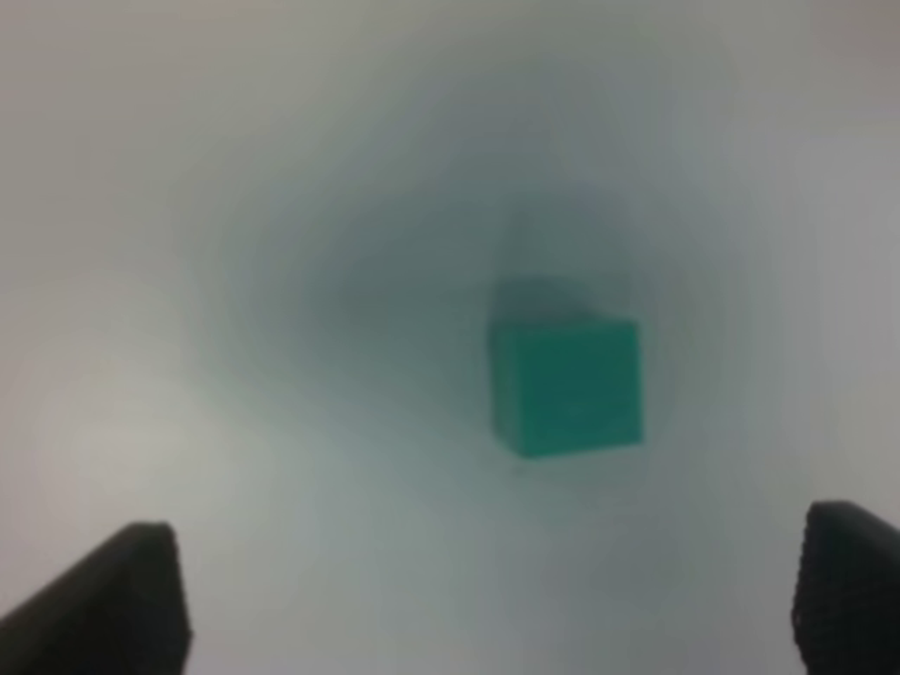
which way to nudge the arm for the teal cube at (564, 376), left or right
Right.
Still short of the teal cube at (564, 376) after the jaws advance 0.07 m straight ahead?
Yes.
